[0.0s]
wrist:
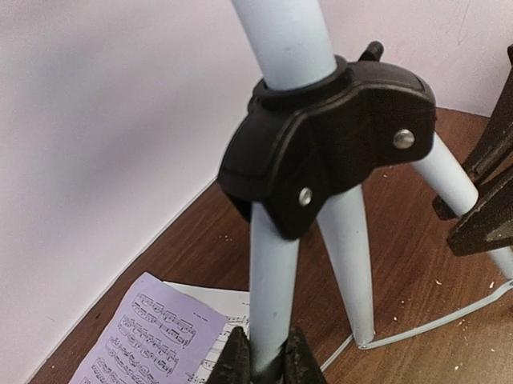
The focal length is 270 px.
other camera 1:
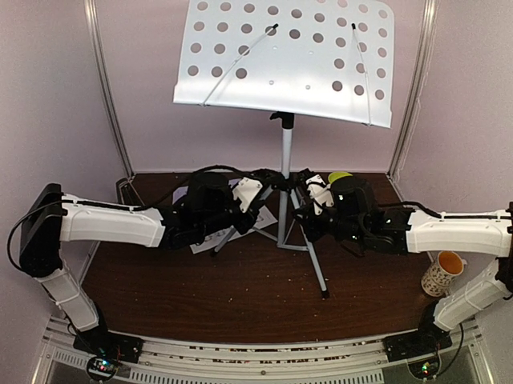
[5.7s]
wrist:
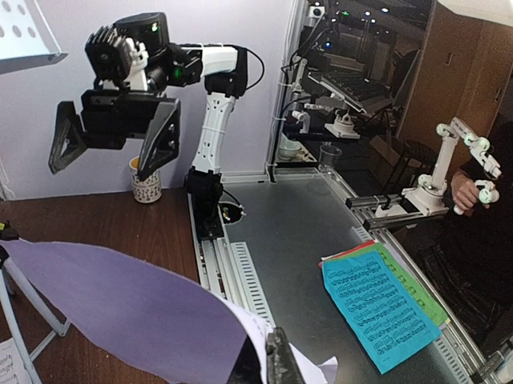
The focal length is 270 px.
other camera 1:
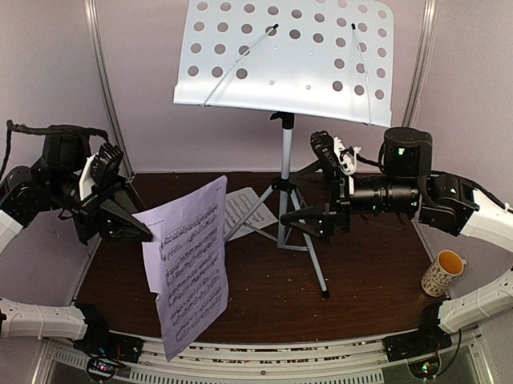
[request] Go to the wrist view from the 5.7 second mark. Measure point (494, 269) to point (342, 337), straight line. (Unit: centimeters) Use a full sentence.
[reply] The actual distance between point (494, 269) and point (342, 337) is close to 54.5cm.
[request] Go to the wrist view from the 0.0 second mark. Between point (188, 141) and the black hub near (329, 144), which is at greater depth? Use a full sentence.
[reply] Of the two, point (188, 141) and the black hub near (329, 144), the farther is point (188, 141).
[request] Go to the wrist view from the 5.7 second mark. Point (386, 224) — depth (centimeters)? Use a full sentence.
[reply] Point (386, 224) is at a depth of 79.4cm.
